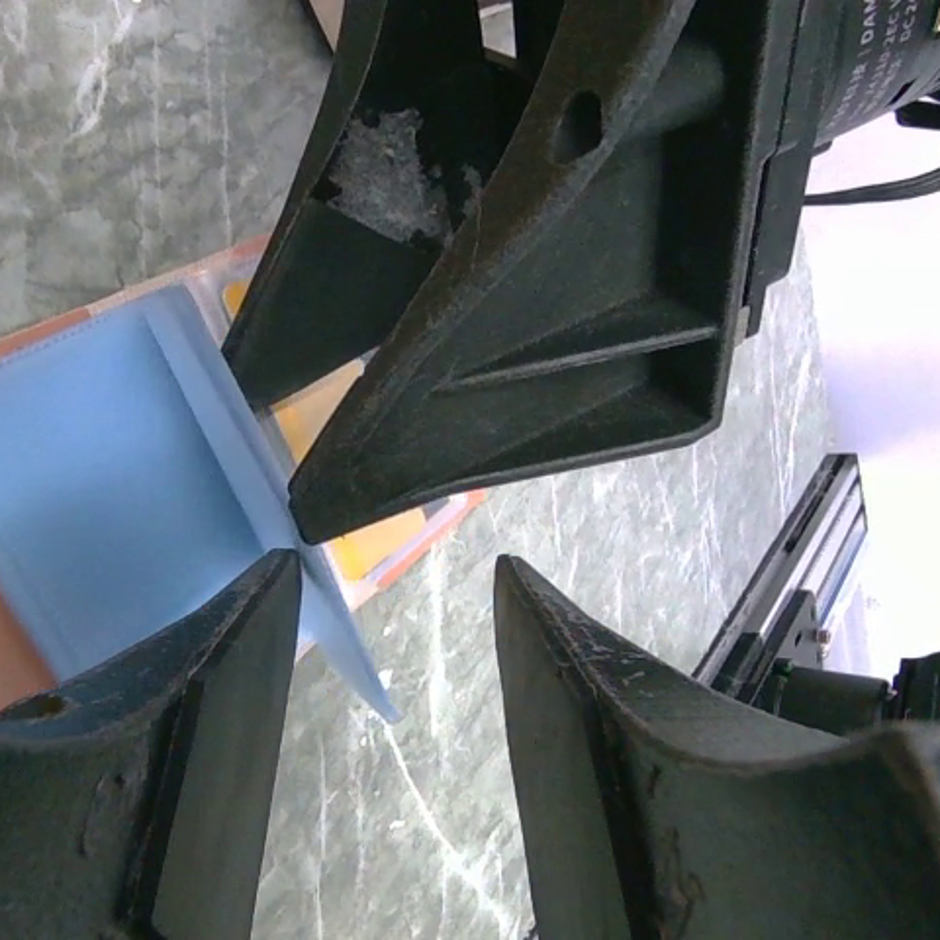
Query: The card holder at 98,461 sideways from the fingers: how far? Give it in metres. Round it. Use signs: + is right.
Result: -0.07
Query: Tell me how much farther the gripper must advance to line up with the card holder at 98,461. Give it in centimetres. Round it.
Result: 2
